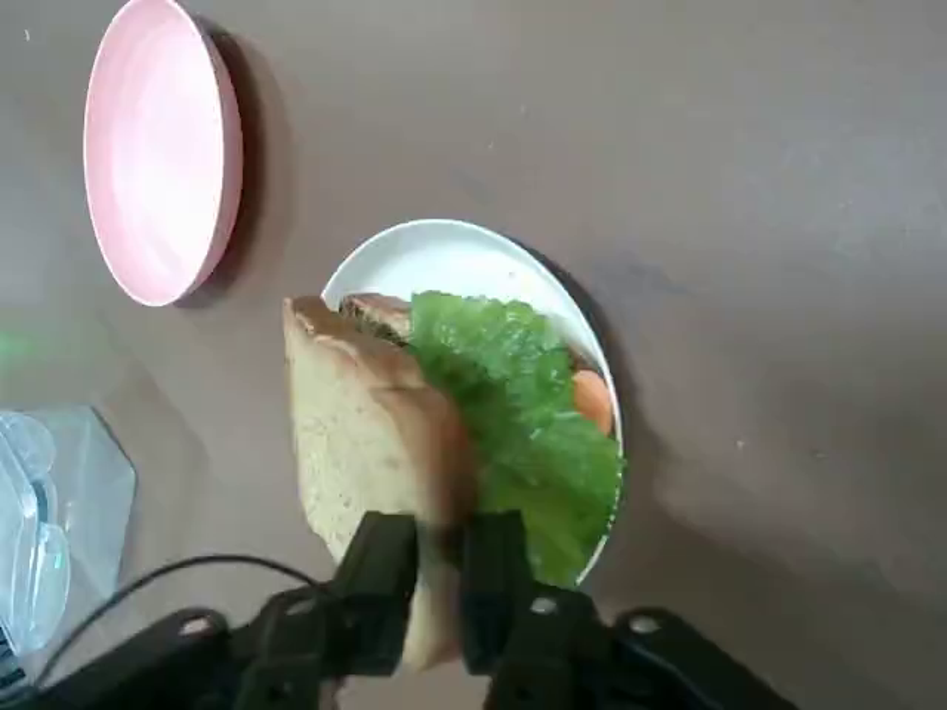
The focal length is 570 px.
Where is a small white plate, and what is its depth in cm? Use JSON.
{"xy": [455, 258], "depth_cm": 25.9}
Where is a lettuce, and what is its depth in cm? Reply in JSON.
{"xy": [494, 354], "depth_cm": 21.6}
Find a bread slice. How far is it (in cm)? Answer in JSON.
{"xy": [419, 462], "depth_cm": 14.3}
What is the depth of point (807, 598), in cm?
19.2
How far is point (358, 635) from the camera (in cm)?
10.8
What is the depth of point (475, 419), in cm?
21.1
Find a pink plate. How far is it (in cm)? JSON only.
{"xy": [163, 147], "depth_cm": 41.0}
